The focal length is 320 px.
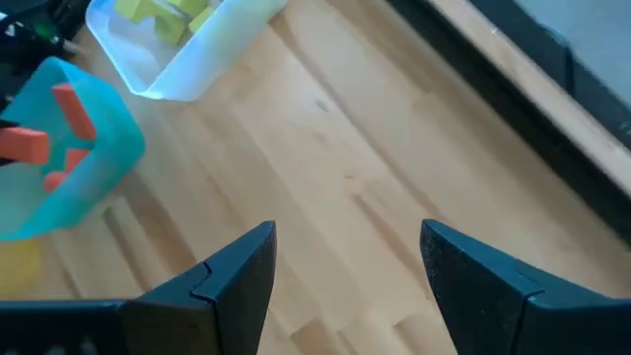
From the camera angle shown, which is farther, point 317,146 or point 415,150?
point 317,146

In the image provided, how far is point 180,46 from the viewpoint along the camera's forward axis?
14.57 inches

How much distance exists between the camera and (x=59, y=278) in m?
0.419

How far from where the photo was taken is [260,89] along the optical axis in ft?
1.101

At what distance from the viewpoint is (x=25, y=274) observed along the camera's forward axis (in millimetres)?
417

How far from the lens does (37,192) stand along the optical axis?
418 mm

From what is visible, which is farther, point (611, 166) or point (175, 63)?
point (175, 63)

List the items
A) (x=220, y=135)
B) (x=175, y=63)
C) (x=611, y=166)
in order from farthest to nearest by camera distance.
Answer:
(x=220, y=135)
(x=175, y=63)
(x=611, y=166)

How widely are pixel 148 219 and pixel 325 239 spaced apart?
0.220 m

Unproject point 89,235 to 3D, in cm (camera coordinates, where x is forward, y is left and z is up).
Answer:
(40.6, 29.7, -7.3)

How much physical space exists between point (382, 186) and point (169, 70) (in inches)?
8.80

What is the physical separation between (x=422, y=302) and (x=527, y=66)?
21.5 centimetres

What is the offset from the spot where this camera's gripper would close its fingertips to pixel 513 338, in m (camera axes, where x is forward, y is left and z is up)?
(-0.047, -0.027, -0.013)

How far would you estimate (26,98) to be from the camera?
1.184ft

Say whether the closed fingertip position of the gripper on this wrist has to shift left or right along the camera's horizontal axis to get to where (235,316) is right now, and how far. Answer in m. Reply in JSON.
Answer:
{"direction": "left", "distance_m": 0.029}

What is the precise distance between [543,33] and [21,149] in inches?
30.41

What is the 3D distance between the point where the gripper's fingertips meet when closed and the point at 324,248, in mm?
204

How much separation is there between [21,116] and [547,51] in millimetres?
797

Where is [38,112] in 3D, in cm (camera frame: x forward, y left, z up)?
(38.5, 34.3, 7.9)

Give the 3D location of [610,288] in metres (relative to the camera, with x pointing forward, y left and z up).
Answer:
(0.236, -0.216, -0.082)

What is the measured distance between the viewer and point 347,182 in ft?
0.993

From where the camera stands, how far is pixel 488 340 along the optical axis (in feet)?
0.230

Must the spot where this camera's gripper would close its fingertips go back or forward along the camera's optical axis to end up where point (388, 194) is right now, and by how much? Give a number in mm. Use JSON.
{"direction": "forward", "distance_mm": 181}

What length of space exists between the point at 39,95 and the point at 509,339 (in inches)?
19.34

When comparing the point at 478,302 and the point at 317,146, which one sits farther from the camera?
the point at 317,146

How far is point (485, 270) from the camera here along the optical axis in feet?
0.229

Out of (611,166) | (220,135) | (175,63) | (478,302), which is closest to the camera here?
(478,302)
